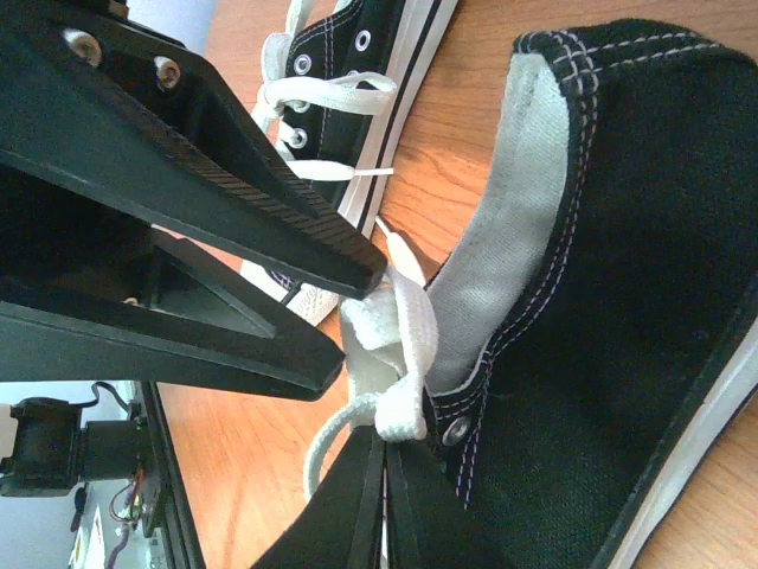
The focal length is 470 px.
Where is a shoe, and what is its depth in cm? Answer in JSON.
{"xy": [344, 77], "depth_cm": 20.1}
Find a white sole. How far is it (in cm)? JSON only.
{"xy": [736, 384], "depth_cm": 9.5}
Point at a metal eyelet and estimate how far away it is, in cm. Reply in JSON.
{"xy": [364, 36], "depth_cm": 20.7}
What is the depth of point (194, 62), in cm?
10.7
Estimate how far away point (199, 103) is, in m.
0.108
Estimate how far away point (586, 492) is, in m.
0.106
